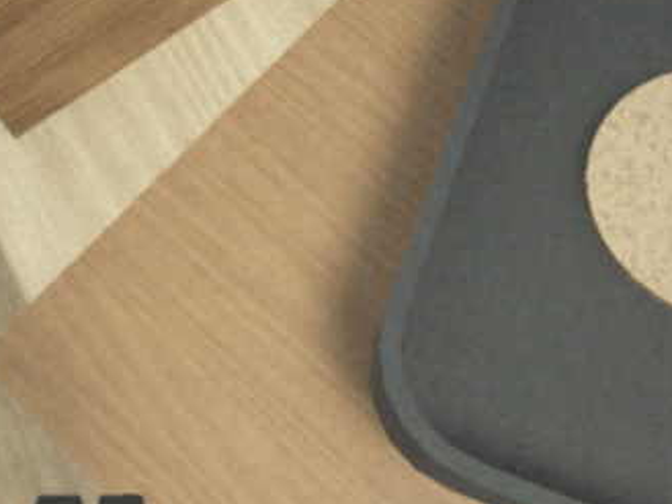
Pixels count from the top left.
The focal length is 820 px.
Query: Give me the range from the camera to the tray at 521,273.
Result: roughly 264 millimetres
Query: Give me the range from the camera to the surface at 398,378.
Result: roughly 215 millimetres
Query: Give me the range from the camera to the surface at 246,412.
Result: roughly 251 millimetres
Query: Give me the range from the camera to the surface at 654,353.
Result: roughly 257 millimetres
Query: Give me the range from the camera to the surface at 390,175.
Result: roughly 277 millimetres
Query: Give me the range from the camera to the surface at 330,236.
Result: roughly 269 millimetres
